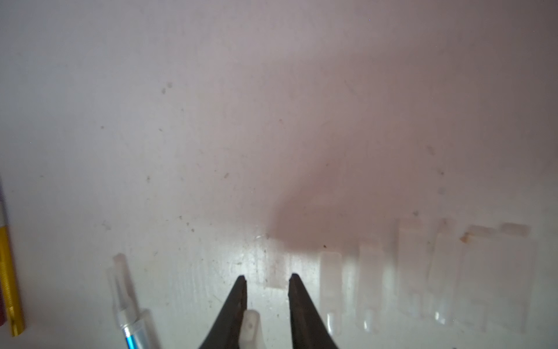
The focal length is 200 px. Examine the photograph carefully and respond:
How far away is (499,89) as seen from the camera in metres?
0.090

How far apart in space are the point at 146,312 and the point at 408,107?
214 mm

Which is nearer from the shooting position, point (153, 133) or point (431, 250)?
point (431, 250)

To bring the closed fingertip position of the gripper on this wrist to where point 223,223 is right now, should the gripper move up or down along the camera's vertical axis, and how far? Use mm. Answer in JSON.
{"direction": "up", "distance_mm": 21}

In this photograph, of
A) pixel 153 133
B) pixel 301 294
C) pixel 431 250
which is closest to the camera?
pixel 301 294

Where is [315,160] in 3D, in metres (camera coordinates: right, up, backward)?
(0.026, 0.007, -0.109)

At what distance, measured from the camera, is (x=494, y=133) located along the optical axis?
0.301ft

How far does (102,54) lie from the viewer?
127 millimetres

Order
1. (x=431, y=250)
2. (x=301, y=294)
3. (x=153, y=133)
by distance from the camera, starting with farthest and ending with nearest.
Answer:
(x=153, y=133) → (x=431, y=250) → (x=301, y=294)

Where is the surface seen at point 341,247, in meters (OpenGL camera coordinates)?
(0.042, -0.039, -0.113)

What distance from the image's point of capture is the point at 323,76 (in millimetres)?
103

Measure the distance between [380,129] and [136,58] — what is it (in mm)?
150

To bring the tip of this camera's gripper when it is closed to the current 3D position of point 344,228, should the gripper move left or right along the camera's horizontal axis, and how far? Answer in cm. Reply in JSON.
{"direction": "right", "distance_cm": 4.2}

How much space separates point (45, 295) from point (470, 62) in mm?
330

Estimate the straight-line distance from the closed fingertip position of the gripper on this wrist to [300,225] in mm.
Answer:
35

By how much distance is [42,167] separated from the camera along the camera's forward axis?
14.9cm

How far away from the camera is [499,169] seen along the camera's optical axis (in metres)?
0.093

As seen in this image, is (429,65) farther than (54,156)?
No

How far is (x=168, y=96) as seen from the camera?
0.122 metres

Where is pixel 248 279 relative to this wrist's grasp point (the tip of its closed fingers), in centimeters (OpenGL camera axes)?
(-1.5, -1.3, -3.2)

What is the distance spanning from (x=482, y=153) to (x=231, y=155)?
12.8cm

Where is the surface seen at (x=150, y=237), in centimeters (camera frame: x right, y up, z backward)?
(-8.4, -4.2, -13.8)

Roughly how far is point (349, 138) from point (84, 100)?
0.576 feet

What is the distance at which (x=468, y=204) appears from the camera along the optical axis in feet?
0.320

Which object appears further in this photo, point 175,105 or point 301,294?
point 175,105

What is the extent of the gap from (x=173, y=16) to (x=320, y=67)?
0.091 metres

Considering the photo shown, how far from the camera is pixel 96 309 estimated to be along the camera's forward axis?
158 mm
